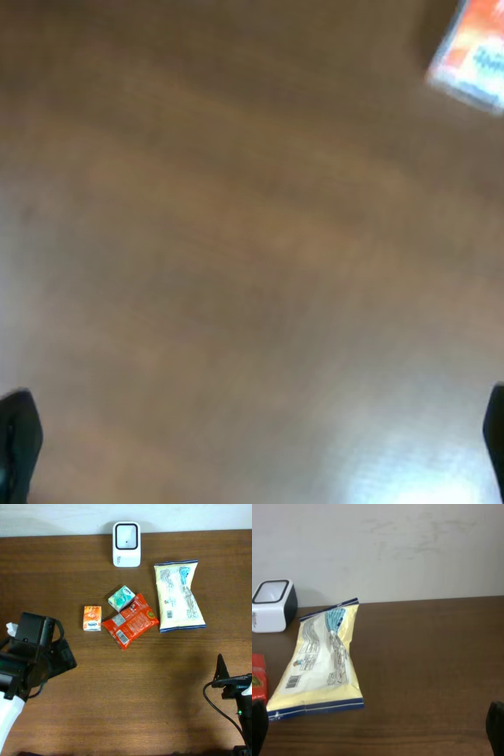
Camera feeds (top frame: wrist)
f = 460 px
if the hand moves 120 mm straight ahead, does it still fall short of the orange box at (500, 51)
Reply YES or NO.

YES.

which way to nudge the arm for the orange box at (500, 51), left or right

Right.

